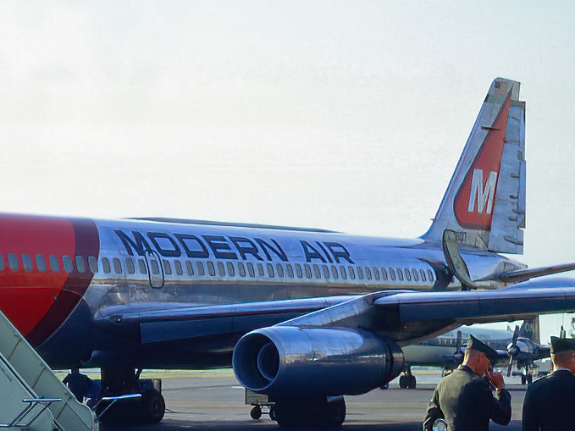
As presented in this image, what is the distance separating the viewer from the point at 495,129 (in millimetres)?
34691

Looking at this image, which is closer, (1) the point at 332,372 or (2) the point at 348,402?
(1) the point at 332,372

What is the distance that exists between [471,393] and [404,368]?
46.0 ft

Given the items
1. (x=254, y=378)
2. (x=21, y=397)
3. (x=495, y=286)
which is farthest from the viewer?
(x=495, y=286)

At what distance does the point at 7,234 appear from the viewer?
68.6ft

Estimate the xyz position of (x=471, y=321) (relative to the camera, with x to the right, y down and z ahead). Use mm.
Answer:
(3513, 2039, 23639)

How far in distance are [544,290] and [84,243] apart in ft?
27.7

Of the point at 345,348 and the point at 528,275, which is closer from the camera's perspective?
the point at 345,348

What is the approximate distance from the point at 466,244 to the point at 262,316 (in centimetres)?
1263

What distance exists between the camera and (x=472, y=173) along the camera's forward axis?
3409cm

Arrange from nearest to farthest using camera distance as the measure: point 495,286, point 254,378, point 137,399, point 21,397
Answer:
point 21,397
point 254,378
point 137,399
point 495,286

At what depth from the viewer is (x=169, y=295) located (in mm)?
23852

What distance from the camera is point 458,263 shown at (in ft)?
91.6

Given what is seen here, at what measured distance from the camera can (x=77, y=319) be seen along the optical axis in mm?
21875

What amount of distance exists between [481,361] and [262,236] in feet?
62.3

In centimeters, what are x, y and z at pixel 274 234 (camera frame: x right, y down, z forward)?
(-29, 45, 2784)

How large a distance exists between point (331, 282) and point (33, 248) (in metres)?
8.68

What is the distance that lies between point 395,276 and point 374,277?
93cm

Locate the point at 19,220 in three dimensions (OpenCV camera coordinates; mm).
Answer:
(-4802, 88, 21516)

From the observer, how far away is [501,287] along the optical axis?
33108 mm

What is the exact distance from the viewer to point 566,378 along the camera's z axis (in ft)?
26.2

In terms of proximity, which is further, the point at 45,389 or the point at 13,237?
the point at 13,237

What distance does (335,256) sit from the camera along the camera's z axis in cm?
2856
